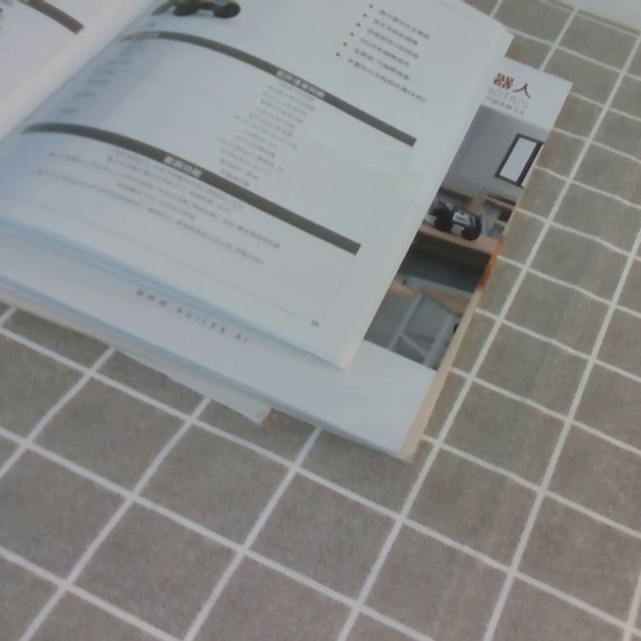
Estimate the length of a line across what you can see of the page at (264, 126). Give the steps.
True size ≈ 19.2 cm
Edges: (103, 54), (429, 200)
Size in the image = sqrt((429 - 103)^2 + (200 - 54)^2) = 357 px
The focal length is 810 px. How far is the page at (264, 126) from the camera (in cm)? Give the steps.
Depth = focal length * true size / size in the image = 810 * 19.2 / 357 = 43.6 cm
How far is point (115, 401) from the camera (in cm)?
34.1
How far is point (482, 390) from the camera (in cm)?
37.3
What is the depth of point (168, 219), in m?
0.369
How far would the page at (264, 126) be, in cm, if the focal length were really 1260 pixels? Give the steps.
Depth = focal length * true size / size in the image = 1260 * 19.2 / 357 = 67.8 cm
